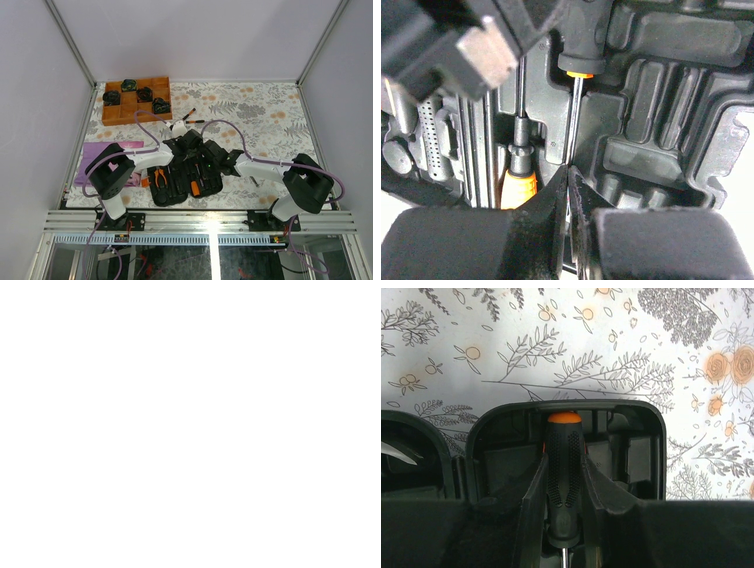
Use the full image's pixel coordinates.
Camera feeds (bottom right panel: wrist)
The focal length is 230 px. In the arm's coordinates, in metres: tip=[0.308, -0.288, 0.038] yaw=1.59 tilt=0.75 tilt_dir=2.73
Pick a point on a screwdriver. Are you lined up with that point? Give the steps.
Screwdriver: pixel (564, 481)
Where the gripper would land if it went straight down: (563, 459)
Error right in the image ~ -0.003 m
Error up in the image ~ -0.010 m
Image right, in the arm's axes = (cos(yaw), sin(yaw)) = (cos(1.59), sin(1.59)) = (-0.019, 1.000)
Image up, in the arm's axes = (-sin(yaw), cos(yaw)) = (-1.000, -0.019)
Move = error right * image right + error up * image up = -0.003 * (-0.019, 1.000) + (-0.010) * (-1.000, -0.019) = (0.010, -0.003) m
Goal = tip + move = (0.308, -0.288) + (0.010, -0.003) = (0.318, -0.291) m
Length of the move = sqrt(0.010**2 + (-0.003)**2) = 0.010 m
Lined up (within 0.02 m)? 0.010 < 0.02, so yes
